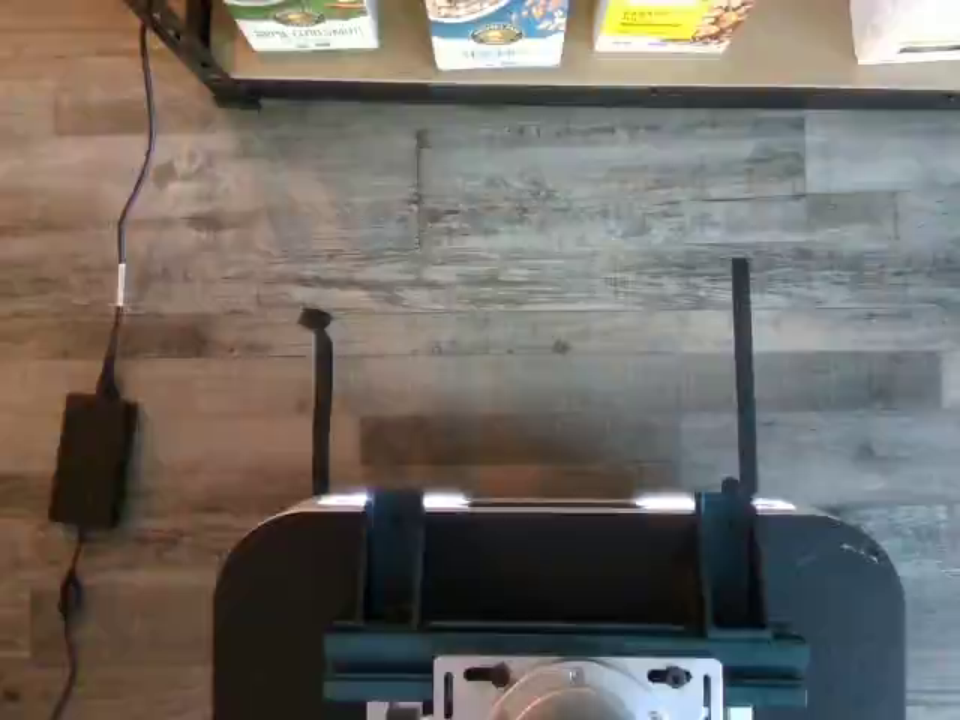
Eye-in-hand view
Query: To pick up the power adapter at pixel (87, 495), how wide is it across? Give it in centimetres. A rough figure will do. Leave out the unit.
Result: 7
